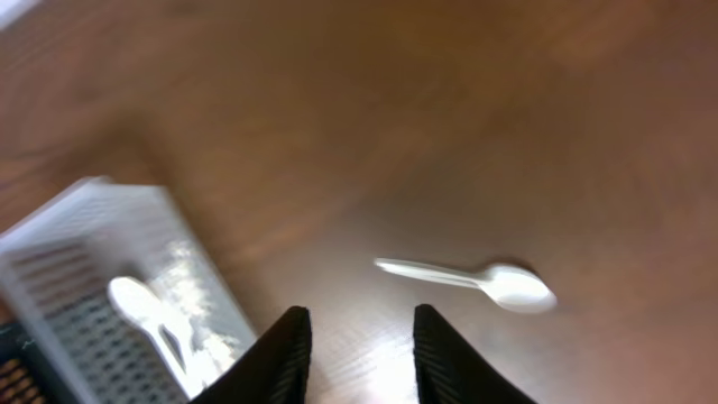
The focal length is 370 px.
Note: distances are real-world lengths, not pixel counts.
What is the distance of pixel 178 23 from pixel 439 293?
0.378 metres

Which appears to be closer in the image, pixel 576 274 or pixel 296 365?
pixel 296 365

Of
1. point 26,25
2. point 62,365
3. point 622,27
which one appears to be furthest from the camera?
point 26,25

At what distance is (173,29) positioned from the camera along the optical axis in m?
0.361

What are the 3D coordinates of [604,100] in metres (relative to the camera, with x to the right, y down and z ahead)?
(0.236, -0.095, 0.343)

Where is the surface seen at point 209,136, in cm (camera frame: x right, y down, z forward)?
(-15.0, -6.6, 37.1)

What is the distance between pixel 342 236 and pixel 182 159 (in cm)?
18.4

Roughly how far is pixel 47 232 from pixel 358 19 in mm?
354

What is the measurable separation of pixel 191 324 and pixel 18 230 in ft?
0.582

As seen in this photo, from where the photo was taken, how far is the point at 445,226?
366 millimetres

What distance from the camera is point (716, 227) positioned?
349mm

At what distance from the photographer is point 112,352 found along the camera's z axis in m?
0.352

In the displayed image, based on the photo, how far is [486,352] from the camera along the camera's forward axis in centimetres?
37.8

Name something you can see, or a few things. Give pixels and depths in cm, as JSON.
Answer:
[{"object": "spoon", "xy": [471, 279], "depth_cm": 37.0}, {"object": "white basket", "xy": [101, 293], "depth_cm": 37.6}]

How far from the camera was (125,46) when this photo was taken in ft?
1.200

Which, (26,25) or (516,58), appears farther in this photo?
(26,25)

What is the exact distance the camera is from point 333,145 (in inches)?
14.33

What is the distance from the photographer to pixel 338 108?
36.0 cm
